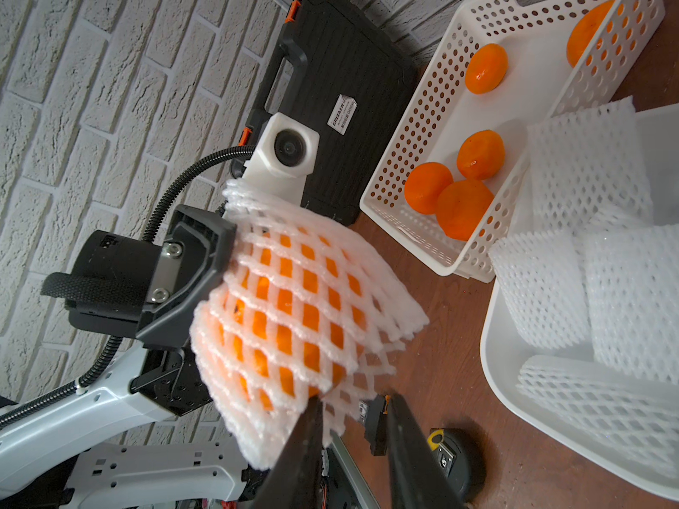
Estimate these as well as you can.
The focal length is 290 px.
tcp to the white perforated plastic basket at (544, 89) along the approach axis, how far
Options: 0.736 m | 0.343 m | 1.581 m
Answer: 0.343 m
Where is the white perforated plastic basket at (544, 89) left-right relative to the gripper fingers, and how far?
Options: right by 0.232 m | left by 0.232 m
Answer: right by 0.232 m
In this picture, how far from the camera is the orange at (465, 200)?
Options: 0.336 m | 0.168 m | 0.084 m
Answer: 0.336 m
Where does the orange at (465, 200) sit, left or right, with respect to the gripper?
Options: left | right
Answer: right
What up/down adjustment of the end effector, in its own frame, centers it on the white perforated plastic basket at (544, 89)?
Options: down by 0.096 m | up by 0.096 m
Answer: up by 0.096 m
